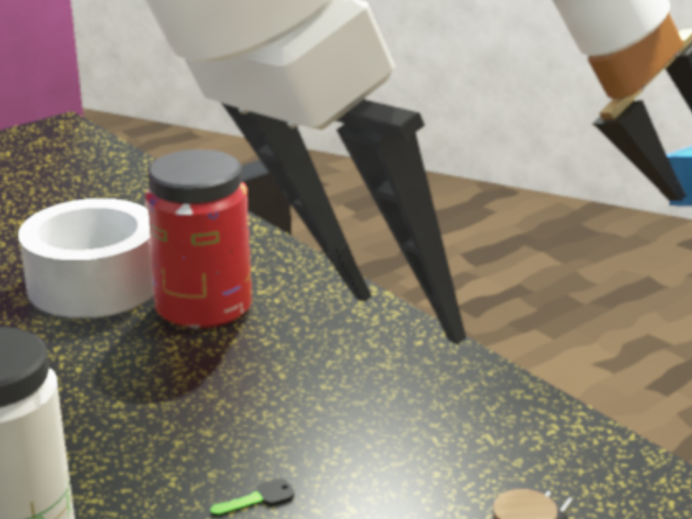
Checking the key near (264,495) against point (251,137), the one with less depth is point (251,137).
The direct distance between the key near (264,495) and the jar near (4,468) works out to 7 in.
Along the camera's viewing axis, the jar near (4,468) is 25 in out.
Seen from the camera, of point (549,485) and point (40,343) the further one is point (549,485).
In the real scene, point (81,224) and point (40,343) are separated by 15 in, point to point.
